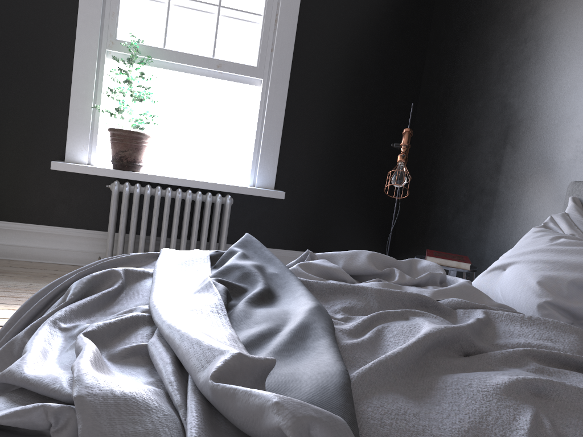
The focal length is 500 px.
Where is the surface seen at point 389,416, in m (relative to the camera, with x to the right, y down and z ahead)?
(0.20, 0.38, 1.01)

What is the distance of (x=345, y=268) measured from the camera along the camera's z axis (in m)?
2.22

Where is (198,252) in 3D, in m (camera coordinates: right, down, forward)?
(-0.41, 0.10, 2.21)

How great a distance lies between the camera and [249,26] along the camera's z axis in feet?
14.9

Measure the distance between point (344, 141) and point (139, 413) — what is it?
4.41 metres

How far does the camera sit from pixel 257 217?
492 cm

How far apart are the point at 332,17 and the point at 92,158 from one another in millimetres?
2574

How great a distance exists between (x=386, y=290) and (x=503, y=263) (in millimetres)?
959

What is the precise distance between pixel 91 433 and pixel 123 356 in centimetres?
39

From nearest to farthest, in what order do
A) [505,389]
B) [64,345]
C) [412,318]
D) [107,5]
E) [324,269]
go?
[505,389], [64,345], [412,318], [324,269], [107,5]

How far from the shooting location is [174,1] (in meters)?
4.37

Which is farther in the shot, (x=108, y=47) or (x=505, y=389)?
(x=108, y=47)

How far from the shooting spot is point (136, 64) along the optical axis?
422cm

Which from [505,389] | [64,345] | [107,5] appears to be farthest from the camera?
[107,5]

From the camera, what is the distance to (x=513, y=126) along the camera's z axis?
12.1ft

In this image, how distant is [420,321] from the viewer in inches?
63.5

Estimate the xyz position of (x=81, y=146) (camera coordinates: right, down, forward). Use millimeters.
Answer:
(-1797, -701, 4311)

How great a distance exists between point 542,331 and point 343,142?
356 cm

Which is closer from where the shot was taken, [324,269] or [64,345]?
[64,345]

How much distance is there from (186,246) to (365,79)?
7.81 ft

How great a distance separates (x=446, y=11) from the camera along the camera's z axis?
15.8ft

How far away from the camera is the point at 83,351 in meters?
0.97
